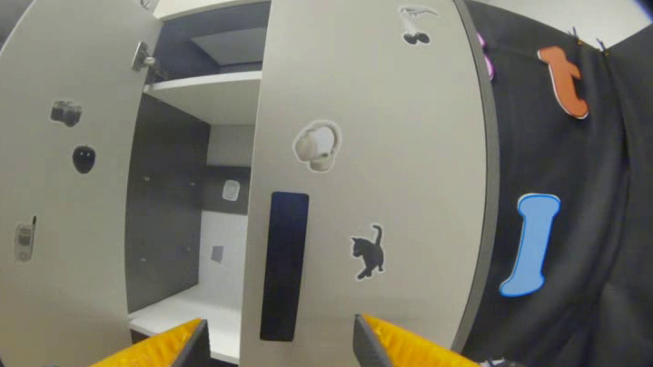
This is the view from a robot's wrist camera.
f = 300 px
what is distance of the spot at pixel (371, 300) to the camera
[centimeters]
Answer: 24.7 cm.
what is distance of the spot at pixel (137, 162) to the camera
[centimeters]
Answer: 40.1 cm.
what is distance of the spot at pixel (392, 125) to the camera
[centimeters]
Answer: 25.7 cm.
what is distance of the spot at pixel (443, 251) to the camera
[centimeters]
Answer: 25.9 cm.
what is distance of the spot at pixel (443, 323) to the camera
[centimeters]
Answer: 25.6 cm.
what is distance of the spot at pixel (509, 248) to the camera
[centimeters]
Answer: 56.5 cm.
